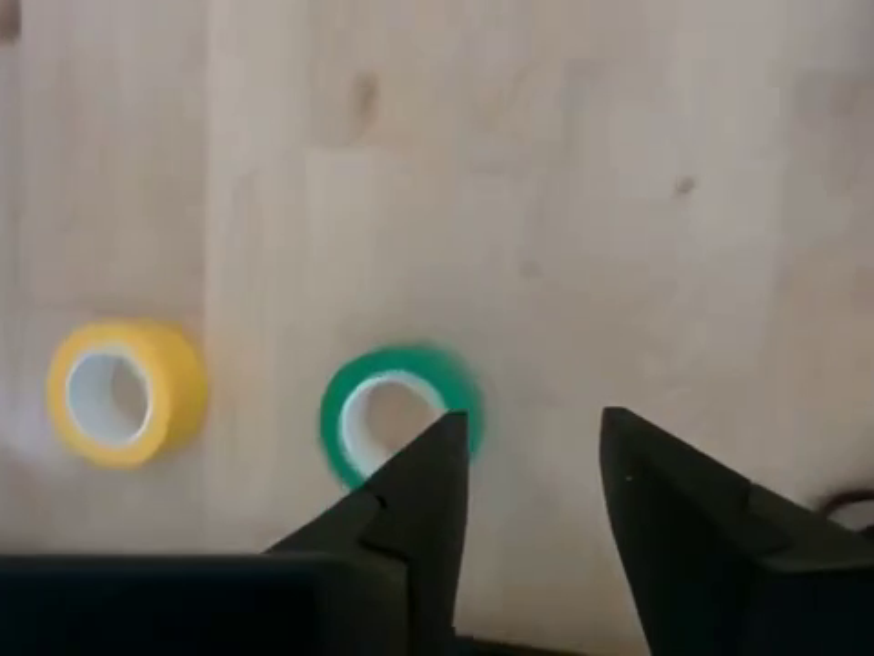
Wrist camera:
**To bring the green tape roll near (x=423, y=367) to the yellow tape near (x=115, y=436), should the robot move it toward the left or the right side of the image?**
left

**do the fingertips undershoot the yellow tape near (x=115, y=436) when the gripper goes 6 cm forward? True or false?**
True.

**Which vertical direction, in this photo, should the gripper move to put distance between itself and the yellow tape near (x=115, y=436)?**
up

